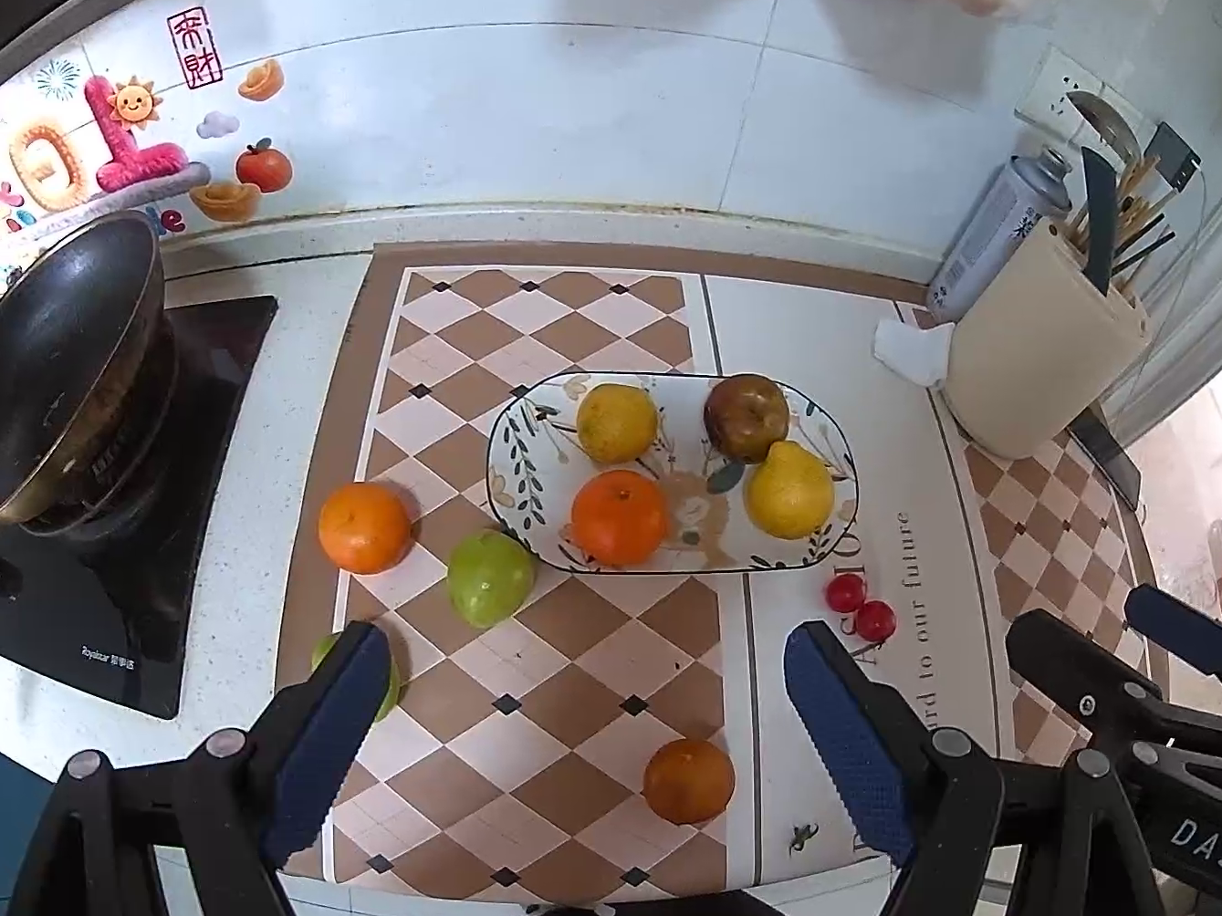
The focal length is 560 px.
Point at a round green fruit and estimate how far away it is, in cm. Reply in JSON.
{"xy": [491, 574], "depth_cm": 33.2}
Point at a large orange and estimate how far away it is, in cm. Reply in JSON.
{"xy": [618, 512], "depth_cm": 34.4}
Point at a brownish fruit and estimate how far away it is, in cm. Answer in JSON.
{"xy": [745, 417], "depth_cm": 37.5}
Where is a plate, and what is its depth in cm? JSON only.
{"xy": [537, 463], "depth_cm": 40.9}
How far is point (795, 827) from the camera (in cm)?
30.7
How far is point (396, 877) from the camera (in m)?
0.280
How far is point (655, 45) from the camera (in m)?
0.342
